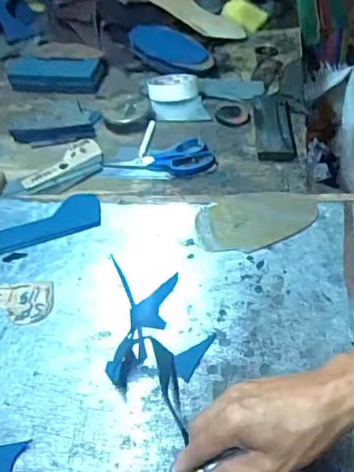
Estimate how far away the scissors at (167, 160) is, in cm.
68.4
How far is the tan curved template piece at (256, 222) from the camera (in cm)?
57.4
